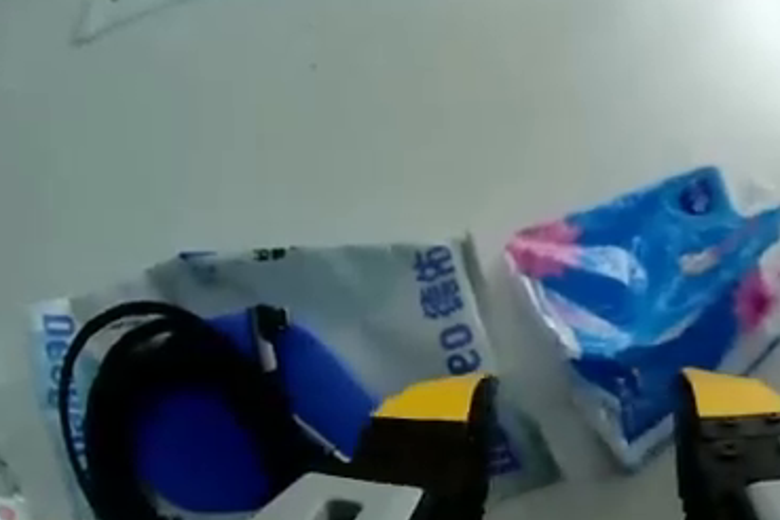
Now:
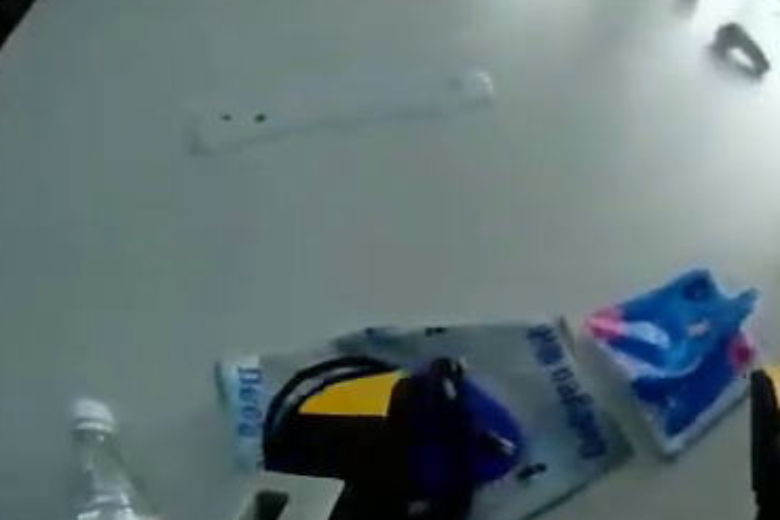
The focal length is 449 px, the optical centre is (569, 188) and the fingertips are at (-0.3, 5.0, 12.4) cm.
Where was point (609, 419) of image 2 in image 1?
[526, 420]
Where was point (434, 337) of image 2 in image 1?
[269, 264]
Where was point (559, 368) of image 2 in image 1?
[453, 325]
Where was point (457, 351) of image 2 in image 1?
[294, 293]
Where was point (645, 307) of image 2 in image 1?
[614, 222]
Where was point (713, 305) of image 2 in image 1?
[721, 225]
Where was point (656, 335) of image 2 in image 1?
[627, 267]
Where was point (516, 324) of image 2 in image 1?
[397, 245]
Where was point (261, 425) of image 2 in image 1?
[69, 392]
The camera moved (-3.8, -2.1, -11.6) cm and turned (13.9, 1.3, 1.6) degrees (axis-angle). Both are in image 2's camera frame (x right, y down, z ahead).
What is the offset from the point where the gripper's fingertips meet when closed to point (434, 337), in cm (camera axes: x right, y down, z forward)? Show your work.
Match in image 1: (269, 264)
Lens distortion: too large to triangulate
Estimated depth ≈ 24.5 cm
Right of the camera ≈ -7.9 cm
Down from the camera ≈ 8.7 cm
From the fingertips = (right, down, depth) − fingertips = (-7.9, 8.7, 24.5) − (-0.3, 5.0, 12.4) = (-7.6, 3.7, 12.1) cm
Would the fingertips close on that exact spot? no
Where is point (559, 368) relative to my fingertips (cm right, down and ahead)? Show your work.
Match in image 1: (453, 325)
Lens distortion: small
With the camera's turn undone = (453, 325) rotated by (-13.9, -1.3, -1.6) degrees = (434, 462)
Shift in x = 434 − 559 = -125 px
Pixels from centre = 434 − 569 = -135 px
Depth = (focal length × move right − pixels from centre × move ahead) / shift = (449 × (-3.8) − (-135) × (-11.6)) / (-125) = (-1706.2 − 1566) / (-125) = -3272.2 / (-125) = 26.2 cm
Right of the camera ≈ -0.6 cm
Down from the camera ≈ 11.1 cm
From the fingertips = (right, down, depth) − fingertips = (-0.6, 11.1, 26.2) − (-0.3, 5.0, 12.4) = (-0.3, 6.1, 13.8) cm
Would the fingertips close on that exact spot? no
